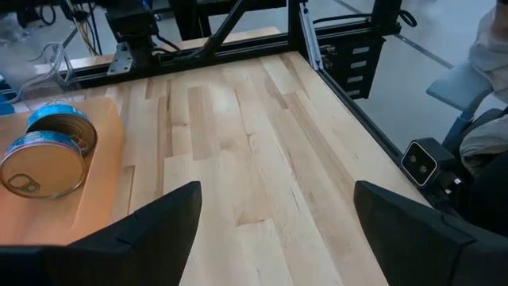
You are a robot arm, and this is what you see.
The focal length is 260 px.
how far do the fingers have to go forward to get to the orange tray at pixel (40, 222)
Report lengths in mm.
175 millimetres
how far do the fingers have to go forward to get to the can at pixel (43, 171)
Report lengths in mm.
198 millimetres
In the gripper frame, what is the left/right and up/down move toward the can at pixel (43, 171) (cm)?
28.5 centimetres to the left, 8.7 centimetres down
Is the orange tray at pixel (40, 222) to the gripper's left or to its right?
Left
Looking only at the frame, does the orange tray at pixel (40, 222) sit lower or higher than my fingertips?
Lower
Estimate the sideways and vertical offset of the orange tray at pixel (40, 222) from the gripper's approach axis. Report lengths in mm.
288 millimetres to the left, 148 millimetres down
